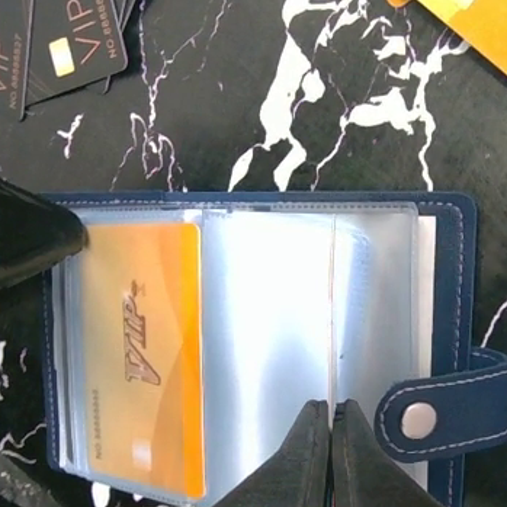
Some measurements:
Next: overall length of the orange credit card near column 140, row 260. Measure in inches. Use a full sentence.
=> In real life, the orange credit card near column 140, row 260 is about 3.4 inches long.
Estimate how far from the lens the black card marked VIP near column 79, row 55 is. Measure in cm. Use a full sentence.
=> The black card marked VIP near column 79, row 55 sits 20.8 centimeters from the camera.
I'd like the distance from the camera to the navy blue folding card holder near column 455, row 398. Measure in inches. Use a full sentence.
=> The navy blue folding card holder near column 455, row 398 sits 6.6 inches from the camera.
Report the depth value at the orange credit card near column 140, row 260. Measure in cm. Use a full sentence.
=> Looking through the camera, the orange credit card near column 140, row 260 is about 20.0 centimeters away.
